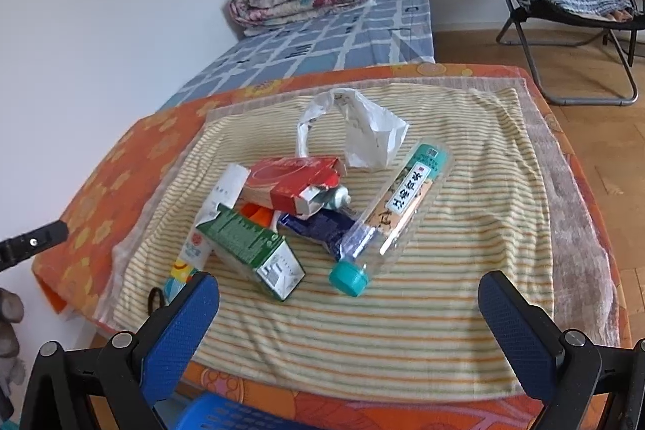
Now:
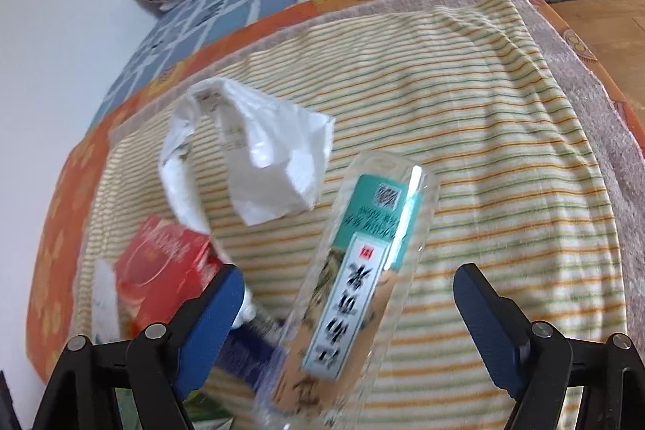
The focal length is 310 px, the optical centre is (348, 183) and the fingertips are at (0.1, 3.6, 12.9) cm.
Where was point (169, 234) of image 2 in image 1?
[297, 160]
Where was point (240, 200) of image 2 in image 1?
[349, 152]
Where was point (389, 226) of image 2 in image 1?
[432, 163]
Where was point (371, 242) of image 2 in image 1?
[423, 166]
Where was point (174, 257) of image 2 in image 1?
[307, 166]
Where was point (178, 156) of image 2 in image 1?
[308, 125]
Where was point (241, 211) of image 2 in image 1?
[348, 158]
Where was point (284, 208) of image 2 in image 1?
[372, 162]
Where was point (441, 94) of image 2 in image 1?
[462, 132]
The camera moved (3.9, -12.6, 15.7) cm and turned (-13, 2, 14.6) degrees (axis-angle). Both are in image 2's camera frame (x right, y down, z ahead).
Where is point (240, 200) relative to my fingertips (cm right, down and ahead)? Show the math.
Same point in image 1: (349, 152)
Lens distortion: small
With the camera's turn undone = (349, 152) rotated by (13, -2, -14.6) degrees = (321, 81)
Disparity in y = 81 - 200 = -119 px
Pixels from centre = 81 - 183 = -102 px
Depth = (focal length · move down - pixels from centre · move ahead) / disparity = (310 · (-12.6) - (-102) · 15.7) / (-119) = (-3906 - (-1601.4)) / (-119) = -2304.6 / (-119) = 19.4 cm
Right of the camera ≈ -7.1 cm
Down from the camera ≈ 1.1 cm
Offset = (right, down, depth) - fingertips = (-7.1, 1.1, 19.4) - (0.1, 3.6, 12.9) = (-7.2, -2.5, 6.5) cm
Is that point where the fingertips would close? no
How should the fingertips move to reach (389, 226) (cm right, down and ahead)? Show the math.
Same point in image 1: (432, 163)
Lens distortion: small
With the camera's turn undone = (432, 163) rotated by (13, -2, -14.6) degrees = (407, 71)
Disparity in y = 71 - 226 = -155 px
Pixels from centre = 71 - 183 = -112 px
Depth = (focal length · move down - pixels from centre · move ahead) / disparity = (310 · (-12.6) - (-112) · 15.7) / (-155) = (-3906 - (-1758.4)) / (-155) = -2147.6 / (-155) = 13.9 cm
Right of the camera = (x - centre x) · depth / focal length = (389 - 348) · 13.9 / 310 = 1.8 cm
Down from the camera = (y - centre y) · depth / focal length = (226 - 183) · 13.9 / 310 = 1.9 cm
Offset = (right, down, depth) - fingertips = (1.8, 1.9, 13.9) - (0.1, 3.6, 12.9) = (1.7, -1.7, 1.0) cm
Is that point where the fingertips would close? maybe
